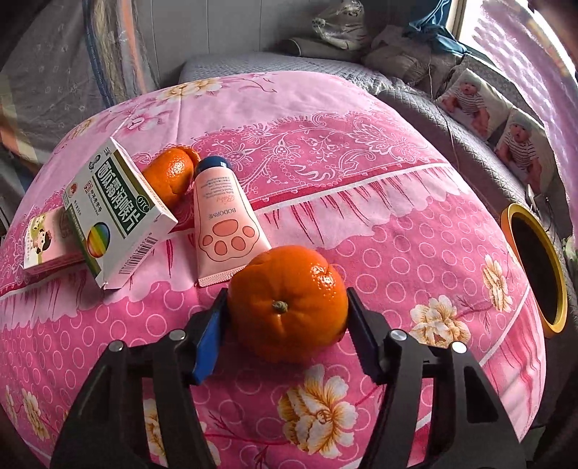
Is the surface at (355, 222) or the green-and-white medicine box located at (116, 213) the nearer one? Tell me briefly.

It's the green-and-white medicine box located at (116, 213).

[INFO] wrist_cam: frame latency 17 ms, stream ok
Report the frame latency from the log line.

17 ms

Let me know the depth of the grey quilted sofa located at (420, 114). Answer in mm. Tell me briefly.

Close to 735 millimeters.

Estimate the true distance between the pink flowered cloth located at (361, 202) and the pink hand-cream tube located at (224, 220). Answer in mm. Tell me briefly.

Close to 107 millimeters.

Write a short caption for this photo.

Gripper around an orange fruit on a pink floral tablecloth

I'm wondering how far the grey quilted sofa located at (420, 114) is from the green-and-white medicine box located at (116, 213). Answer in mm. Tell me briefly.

1055 millimeters

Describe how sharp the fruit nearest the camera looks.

It looks sharp, with its stem and dimpled skin clearly visible.

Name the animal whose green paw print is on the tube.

The paw print is reddish-orange, not green; no animal is named.

